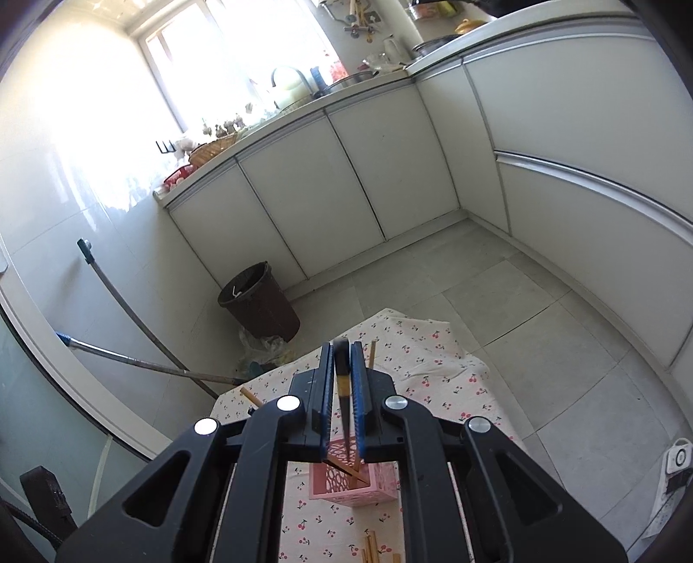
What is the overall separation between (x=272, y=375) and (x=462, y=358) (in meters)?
0.395

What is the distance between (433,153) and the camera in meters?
1.006

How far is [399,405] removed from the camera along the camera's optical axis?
0.070m

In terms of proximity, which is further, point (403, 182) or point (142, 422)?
point (403, 182)

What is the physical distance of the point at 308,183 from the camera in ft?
3.352

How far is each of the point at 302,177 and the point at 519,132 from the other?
803mm

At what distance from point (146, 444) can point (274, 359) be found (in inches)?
24.02

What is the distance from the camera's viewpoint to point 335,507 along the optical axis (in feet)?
0.906

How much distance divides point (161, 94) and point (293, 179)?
1.347 m

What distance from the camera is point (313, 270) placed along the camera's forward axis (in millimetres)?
1230

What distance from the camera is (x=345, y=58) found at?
3.745ft

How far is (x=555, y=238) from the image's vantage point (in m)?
0.570

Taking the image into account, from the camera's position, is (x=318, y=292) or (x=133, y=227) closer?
(x=133, y=227)

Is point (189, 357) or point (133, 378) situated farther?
point (189, 357)

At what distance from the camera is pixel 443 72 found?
24.53 inches

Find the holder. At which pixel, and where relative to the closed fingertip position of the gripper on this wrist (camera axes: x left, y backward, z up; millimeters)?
[359,490], offset (-16, -80, -167)

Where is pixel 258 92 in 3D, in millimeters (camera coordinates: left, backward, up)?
(498, -1237, 1163)

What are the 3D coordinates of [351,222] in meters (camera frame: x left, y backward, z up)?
(-0.044, -1.132, 0.275)
